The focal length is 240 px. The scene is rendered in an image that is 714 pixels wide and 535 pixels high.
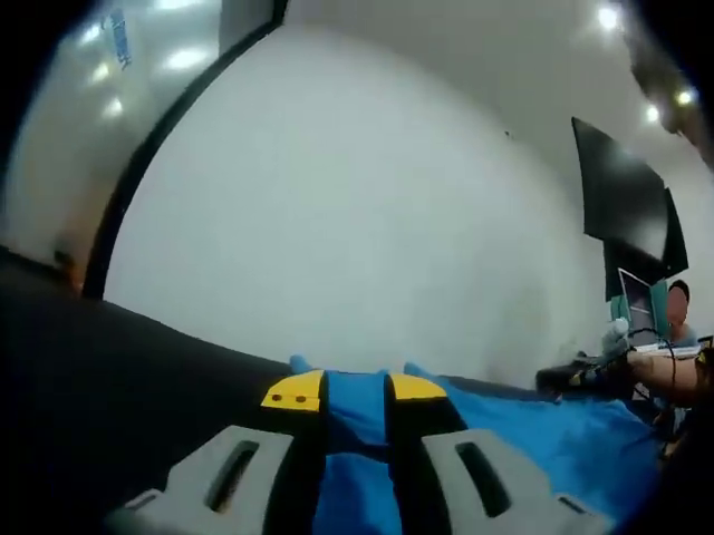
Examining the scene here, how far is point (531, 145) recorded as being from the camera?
4.605ft

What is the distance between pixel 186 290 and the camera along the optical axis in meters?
0.488

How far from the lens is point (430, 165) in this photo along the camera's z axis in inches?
34.16

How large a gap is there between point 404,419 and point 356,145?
2.739 ft

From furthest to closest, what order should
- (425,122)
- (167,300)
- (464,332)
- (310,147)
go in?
(425,122), (464,332), (310,147), (167,300)

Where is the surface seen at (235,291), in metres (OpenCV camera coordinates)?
(-0.320, 0.061, 0.540)

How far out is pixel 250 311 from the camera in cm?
54.7

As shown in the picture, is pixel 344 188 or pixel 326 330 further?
pixel 344 188

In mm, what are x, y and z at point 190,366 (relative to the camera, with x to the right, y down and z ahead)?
(-269, 155, 274)

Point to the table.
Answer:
[100,379]

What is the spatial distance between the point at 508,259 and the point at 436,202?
48.0cm

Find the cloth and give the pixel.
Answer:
(558, 440)

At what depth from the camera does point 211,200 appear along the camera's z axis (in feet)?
1.785

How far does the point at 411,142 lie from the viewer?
85.3 centimetres

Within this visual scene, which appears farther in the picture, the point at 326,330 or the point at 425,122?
the point at 425,122

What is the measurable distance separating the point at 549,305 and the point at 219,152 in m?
1.790

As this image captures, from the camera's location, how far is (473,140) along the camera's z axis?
105.3 cm

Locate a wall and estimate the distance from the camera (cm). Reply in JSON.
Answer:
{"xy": [357, 223], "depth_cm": 70.1}

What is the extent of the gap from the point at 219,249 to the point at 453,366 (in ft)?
2.763

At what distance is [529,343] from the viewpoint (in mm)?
968

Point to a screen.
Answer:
[625,201]
